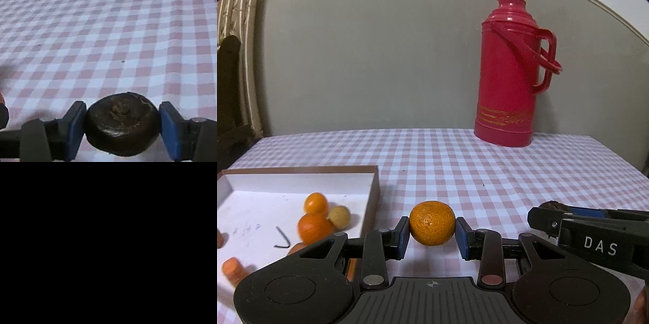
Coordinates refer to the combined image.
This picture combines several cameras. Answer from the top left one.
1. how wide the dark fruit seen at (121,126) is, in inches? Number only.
1.4
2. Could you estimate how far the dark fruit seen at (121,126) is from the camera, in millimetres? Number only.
121
